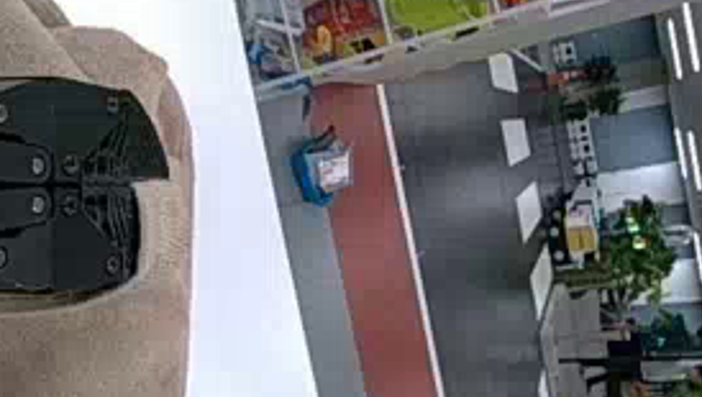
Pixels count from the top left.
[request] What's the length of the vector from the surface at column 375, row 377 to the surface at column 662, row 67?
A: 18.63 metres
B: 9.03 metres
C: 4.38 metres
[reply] B
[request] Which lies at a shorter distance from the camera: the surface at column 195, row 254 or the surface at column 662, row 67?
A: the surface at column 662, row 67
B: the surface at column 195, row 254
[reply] B
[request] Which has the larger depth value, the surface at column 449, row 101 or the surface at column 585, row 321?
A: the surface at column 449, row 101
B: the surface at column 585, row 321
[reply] B
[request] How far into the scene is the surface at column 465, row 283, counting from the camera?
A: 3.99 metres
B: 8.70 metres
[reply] A
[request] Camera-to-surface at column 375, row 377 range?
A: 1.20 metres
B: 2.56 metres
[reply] B
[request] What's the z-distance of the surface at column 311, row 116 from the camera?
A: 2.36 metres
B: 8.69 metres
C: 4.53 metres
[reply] A
